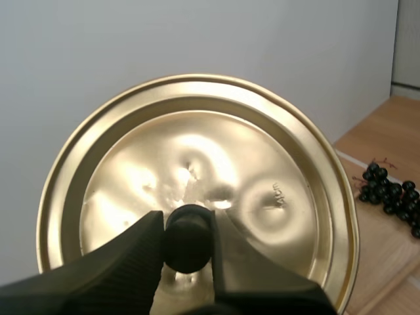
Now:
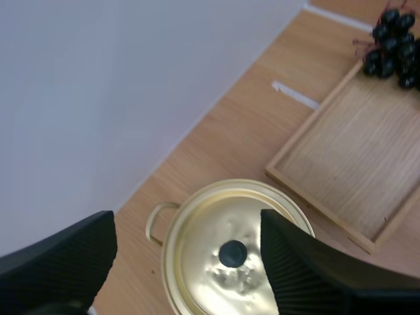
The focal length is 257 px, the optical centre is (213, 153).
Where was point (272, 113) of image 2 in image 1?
hidden
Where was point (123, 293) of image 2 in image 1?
out of view
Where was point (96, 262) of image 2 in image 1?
on the gripper
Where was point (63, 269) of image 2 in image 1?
on the gripper
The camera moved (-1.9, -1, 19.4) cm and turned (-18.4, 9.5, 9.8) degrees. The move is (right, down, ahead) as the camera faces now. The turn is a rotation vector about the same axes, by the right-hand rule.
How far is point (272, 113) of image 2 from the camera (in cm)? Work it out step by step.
Same point in image 1: hidden, so can't triangulate
Estimated depth ≈ 45.3 cm
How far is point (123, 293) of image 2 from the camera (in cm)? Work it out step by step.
Same point in image 1: out of view, so can't triangulate
Estimated depth ≈ 40.1 cm
